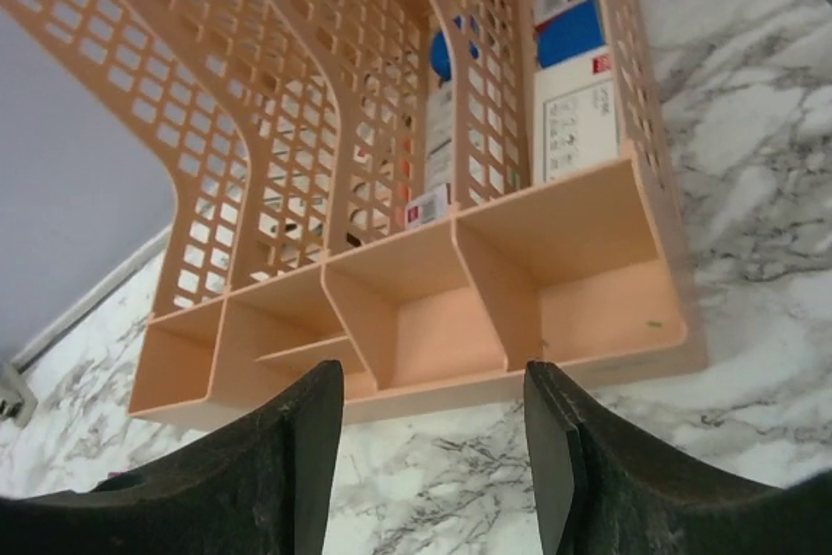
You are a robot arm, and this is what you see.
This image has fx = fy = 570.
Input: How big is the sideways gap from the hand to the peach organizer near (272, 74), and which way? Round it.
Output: It's 5 inches to the left.
